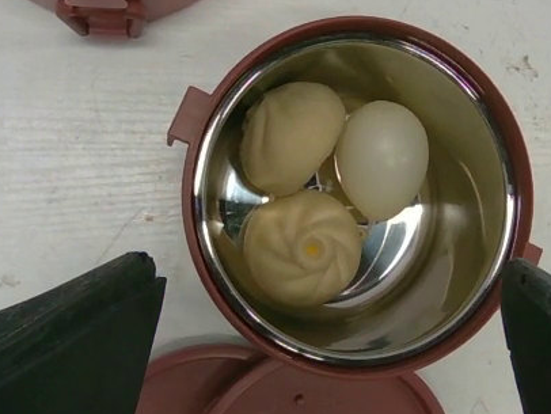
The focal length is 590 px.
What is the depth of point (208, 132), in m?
0.219
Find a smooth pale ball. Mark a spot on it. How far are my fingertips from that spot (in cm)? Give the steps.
Where the fingertips would meet: at (326, 267), depth: about 14.9 cm
Smooth pale ball: at (384, 145), depth: about 28.5 cm
Forward = object depth - fingertip depth = 28.5 - 14.9 = 13.6 cm
Right of the fingertips: about 2.3 cm
Down from the fingertips: about -4.3 cm
Total distance = sqrt(forward^2 + right^2 + down^2) = sqrt(13.6^2 + 2.3^2 + (-4.3)^2) = 14.4 cm
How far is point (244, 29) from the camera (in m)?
0.316
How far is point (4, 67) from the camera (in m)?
0.285
